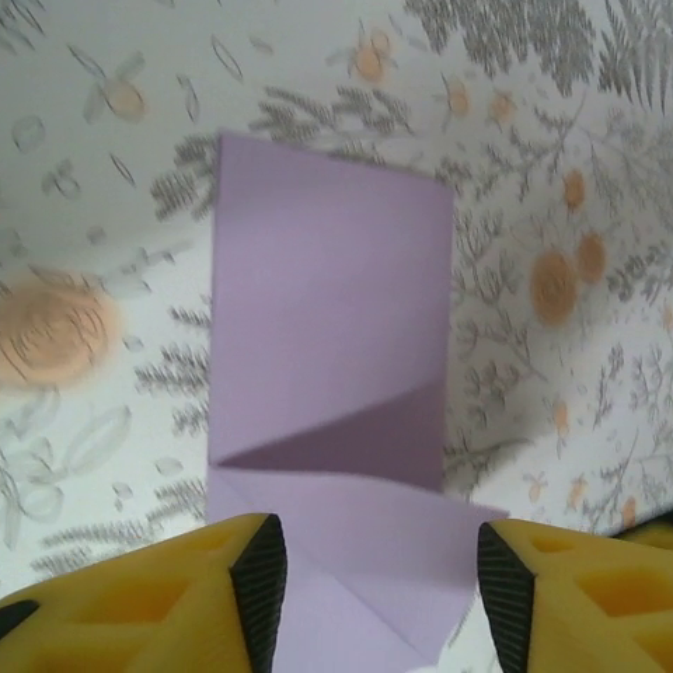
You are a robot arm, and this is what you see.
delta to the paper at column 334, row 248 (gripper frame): left 2.3 centimeters, then up 1.6 centimeters, then forward 11.7 centimeters
